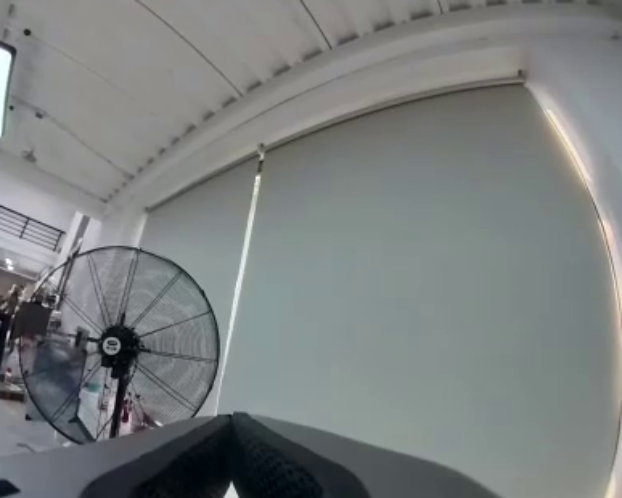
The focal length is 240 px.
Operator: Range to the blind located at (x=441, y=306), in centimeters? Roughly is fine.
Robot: Its depth is about 89 centimeters.
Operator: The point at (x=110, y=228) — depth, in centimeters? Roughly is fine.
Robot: 248 centimeters from the camera.
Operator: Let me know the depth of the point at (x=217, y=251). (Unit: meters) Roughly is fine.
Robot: 1.56 meters.
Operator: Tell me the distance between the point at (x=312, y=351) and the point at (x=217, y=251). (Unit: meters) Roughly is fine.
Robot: It's about 0.95 meters.
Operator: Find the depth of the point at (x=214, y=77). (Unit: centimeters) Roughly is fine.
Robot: About 156 centimeters from the camera.
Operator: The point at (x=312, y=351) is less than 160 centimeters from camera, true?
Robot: Yes.
